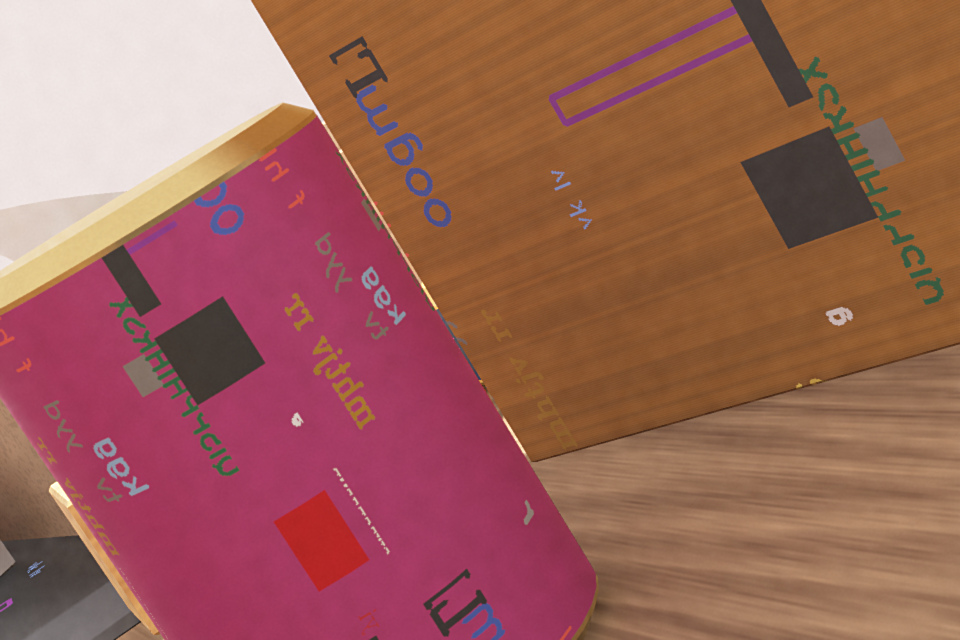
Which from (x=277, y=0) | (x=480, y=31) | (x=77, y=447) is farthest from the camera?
(x=277, y=0)

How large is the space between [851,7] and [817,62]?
0.01 metres

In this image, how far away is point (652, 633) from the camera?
0.950 ft

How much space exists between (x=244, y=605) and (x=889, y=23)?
0.16 metres

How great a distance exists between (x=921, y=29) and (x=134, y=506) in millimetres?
164

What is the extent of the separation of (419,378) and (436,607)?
0.127 feet

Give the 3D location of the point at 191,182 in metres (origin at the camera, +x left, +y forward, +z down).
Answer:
(0.046, 0.265, -0.022)

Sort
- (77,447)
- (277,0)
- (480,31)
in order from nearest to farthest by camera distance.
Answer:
1. (77,447)
2. (480,31)
3. (277,0)

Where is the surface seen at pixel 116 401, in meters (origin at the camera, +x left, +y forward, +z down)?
(0.059, 0.268, 0.013)

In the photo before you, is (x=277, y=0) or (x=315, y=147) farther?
(x=277, y=0)

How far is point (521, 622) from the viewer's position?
0.939 ft

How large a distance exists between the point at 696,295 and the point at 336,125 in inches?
3.76

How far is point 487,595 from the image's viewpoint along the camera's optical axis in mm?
283

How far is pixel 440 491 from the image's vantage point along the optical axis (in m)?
0.28

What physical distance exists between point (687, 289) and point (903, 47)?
0.252 feet

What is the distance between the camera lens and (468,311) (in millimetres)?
398

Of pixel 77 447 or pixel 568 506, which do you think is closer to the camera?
pixel 77 447

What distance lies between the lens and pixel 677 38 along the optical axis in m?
0.33

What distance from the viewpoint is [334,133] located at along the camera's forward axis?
1.289 ft

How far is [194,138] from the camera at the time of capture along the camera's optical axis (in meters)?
3.31

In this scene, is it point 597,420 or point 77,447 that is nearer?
point 77,447

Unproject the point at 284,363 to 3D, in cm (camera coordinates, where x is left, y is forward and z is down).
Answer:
(3.2, 26.9, 0.7)

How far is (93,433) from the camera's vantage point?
272 millimetres
